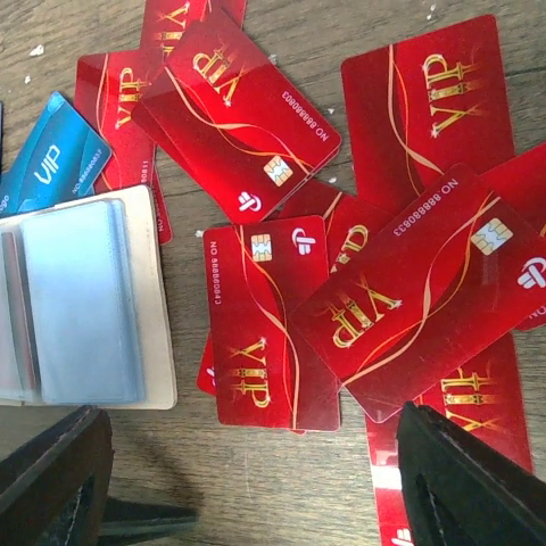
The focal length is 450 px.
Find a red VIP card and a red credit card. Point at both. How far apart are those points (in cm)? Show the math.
Red VIP card: pixel (424, 96), depth: about 15.9 cm
Red credit card: pixel (457, 270), depth: about 15.4 cm
Difference in the image plane: about 6.4 cm
Depth difference = 15.9 - 15.4 = 0.5 cm
Distance = sqrt(difference in the image plane^2 + depth difference^2) = sqrt(6.4^2 + 0.5^2) = 6.4 cm
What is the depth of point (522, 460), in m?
0.147
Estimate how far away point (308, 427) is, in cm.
17.9
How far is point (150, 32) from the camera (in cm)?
20.9
